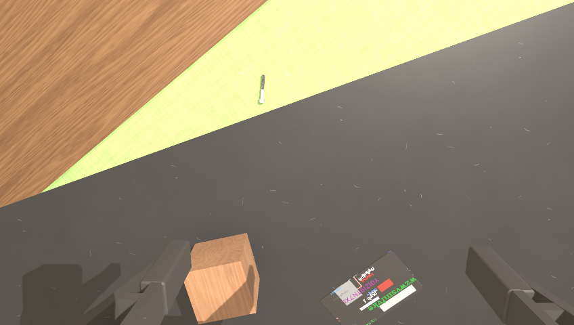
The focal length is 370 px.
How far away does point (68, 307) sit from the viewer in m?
0.36

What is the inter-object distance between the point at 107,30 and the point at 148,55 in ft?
0.40

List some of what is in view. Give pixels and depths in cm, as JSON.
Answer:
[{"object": "bolt", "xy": [262, 90], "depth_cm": 30.7}, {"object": "card", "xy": [372, 292], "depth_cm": 36.2}, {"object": "cube", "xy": [223, 279], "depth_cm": 30.1}]

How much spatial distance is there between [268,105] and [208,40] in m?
0.76

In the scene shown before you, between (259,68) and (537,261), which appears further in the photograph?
(537,261)

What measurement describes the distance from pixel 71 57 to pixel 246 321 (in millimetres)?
936

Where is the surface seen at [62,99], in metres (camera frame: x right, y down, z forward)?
(-0.618, -0.172, 1.032)

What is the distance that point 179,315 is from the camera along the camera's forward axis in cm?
36.9

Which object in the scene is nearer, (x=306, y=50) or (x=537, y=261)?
(x=306, y=50)

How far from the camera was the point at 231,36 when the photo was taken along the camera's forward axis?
0.30 metres

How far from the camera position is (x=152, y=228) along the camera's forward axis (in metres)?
0.34

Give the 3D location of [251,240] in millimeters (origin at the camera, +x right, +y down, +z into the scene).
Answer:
(-33, 72, 347)

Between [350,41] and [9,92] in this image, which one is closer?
[350,41]

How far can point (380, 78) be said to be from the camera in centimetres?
30.8

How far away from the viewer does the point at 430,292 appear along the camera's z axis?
14.30 inches

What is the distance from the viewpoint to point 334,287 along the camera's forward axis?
361 millimetres

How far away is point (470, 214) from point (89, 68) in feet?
3.33

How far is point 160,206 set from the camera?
1.106 feet
